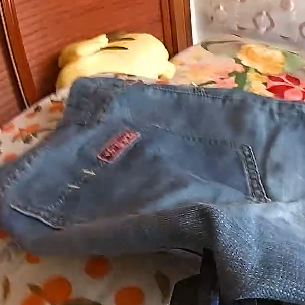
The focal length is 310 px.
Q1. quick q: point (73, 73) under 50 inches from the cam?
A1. yes

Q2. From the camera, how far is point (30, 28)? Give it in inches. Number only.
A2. 36.4

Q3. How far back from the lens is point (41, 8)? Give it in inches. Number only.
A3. 36.8

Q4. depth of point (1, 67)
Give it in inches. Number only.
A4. 34.6

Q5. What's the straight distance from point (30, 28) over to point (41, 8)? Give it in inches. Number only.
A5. 3.1

